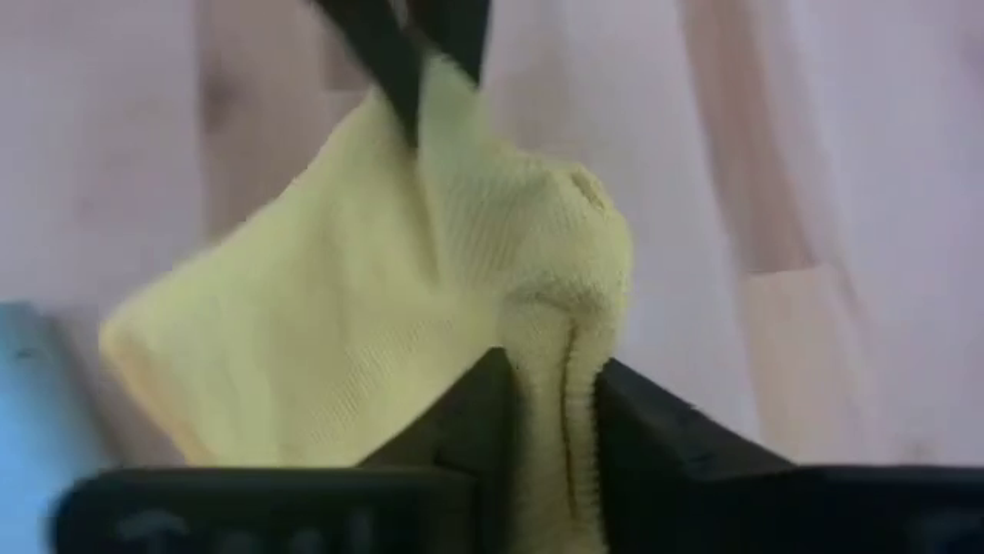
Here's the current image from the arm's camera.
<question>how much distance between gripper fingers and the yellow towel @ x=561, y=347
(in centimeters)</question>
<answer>1.4 centimeters</answer>
